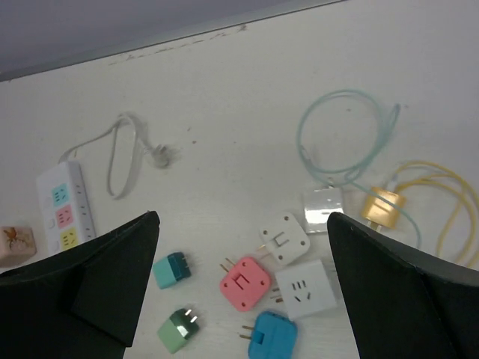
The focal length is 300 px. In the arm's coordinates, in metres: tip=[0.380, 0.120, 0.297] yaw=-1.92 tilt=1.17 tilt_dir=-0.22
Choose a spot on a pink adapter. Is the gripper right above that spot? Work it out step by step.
Pink adapter: at (247, 282)
Going straight down, the gripper lands at: (304, 247)
Error right in the image ≈ -0.080 m
Error up in the image ≈ -0.045 m
Image right, in the arm's axes = (cos(yaw), sin(yaw)) = (cos(-1.92), sin(-1.92)) = (-0.342, -0.940)
Image up, in the arm's axes = (-sin(yaw), cos(yaw)) = (0.940, -0.342)
Move = error right × image right + error up × image up = -0.080 × (-0.342, -0.940) + (-0.045) × (0.940, -0.342) = (-0.015, 0.091) m
Target = tip + move = (0.380, 0.120) + (-0.015, 0.091) = (0.365, 0.211) m
Length of the move = √((-0.015)² + 0.091²) = 0.092 m
Lined up (within 0.02 m)? 0.092 ≥ 0.02, so no
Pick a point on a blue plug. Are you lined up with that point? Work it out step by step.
Blue plug: at (275, 333)
Going straight down, the gripper lands at: (304, 247)
Error right in the image ≈ -0.044 m
Error up in the image ≈ -0.108 m
Image right, in the arm's axes = (cos(yaw), sin(yaw)) = (cos(-1.92), sin(-1.92)) = (-0.342, -0.940)
Image up, in the arm's axes = (-sin(yaw), cos(yaw)) = (0.940, -0.342)
Move = error right × image right + error up × image up = -0.044 × (-0.342, -0.940) + (-0.108) × (0.940, -0.342) = (-0.086, 0.078) m
Target = tip + move = (0.380, 0.120) + (-0.086, 0.078) = (0.294, 0.198) m
Length of the move = √((-0.086)² + 0.078²) = 0.116 m
Lined up (within 0.02 m)? 0.116 ≥ 0.02, so no
